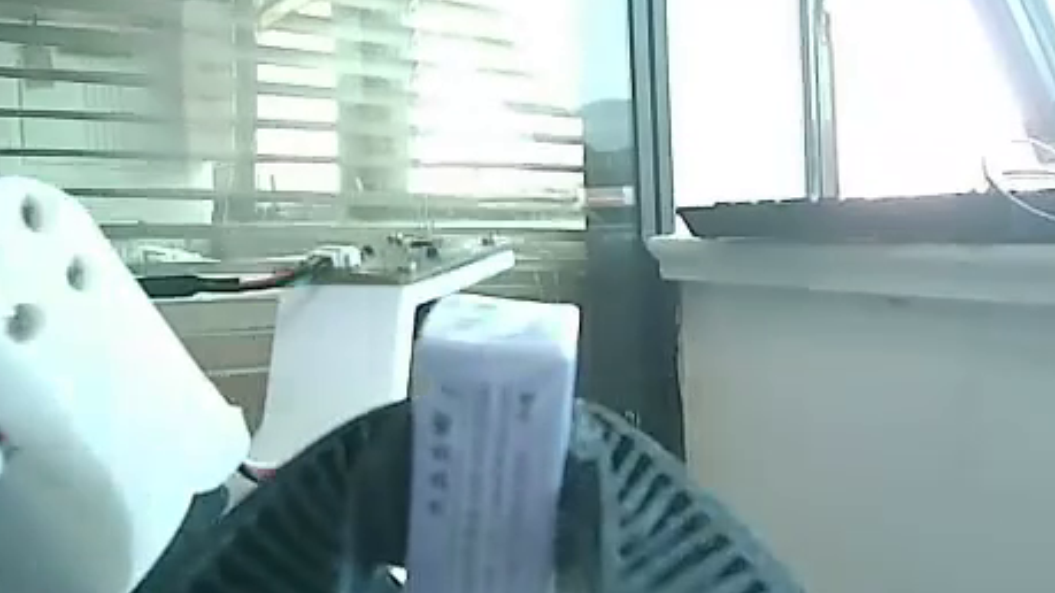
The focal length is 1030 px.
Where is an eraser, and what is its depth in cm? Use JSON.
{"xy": [481, 552], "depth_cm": 11.6}
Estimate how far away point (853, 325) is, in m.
0.639
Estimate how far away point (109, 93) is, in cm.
63.8
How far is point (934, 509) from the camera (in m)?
0.596
